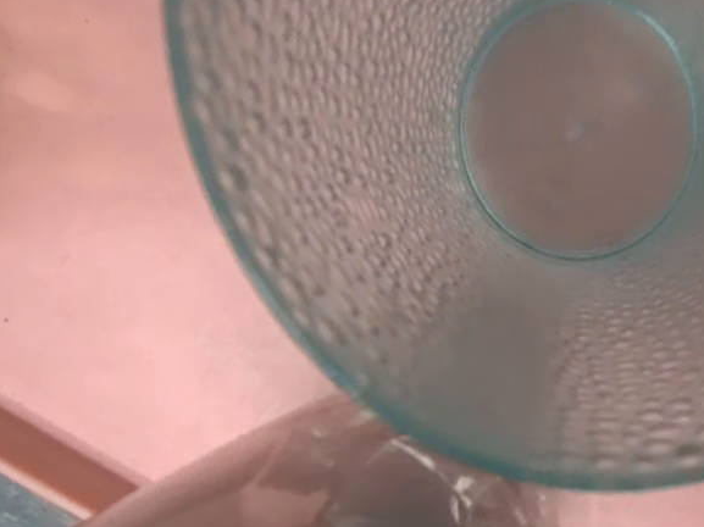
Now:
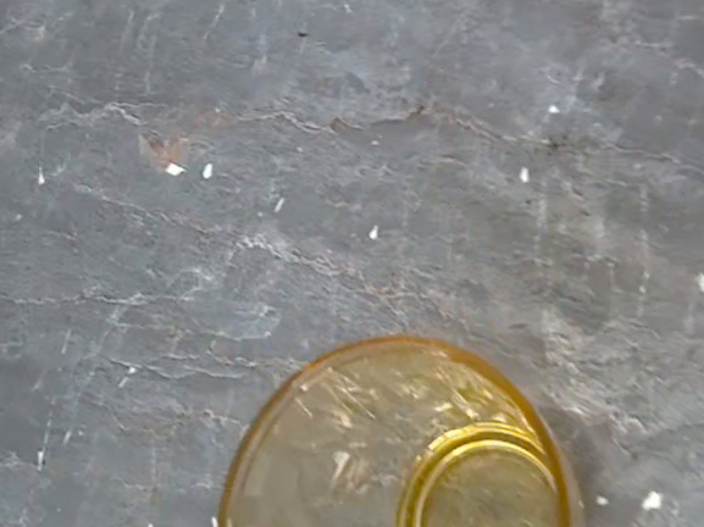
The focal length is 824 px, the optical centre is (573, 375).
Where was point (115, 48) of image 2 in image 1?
out of view
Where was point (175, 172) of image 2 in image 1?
out of view
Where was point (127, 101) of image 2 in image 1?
out of view
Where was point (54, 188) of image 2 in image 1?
out of view
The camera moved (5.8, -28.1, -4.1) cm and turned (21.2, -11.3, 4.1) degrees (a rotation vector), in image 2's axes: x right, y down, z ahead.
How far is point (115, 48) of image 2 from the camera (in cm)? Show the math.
Match in image 1: out of view, so can't triangulate
Estimated depth ≈ 32.7 cm
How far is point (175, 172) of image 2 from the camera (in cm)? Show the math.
Match in image 1: out of view, so can't triangulate
Estimated depth ≈ 31.3 cm
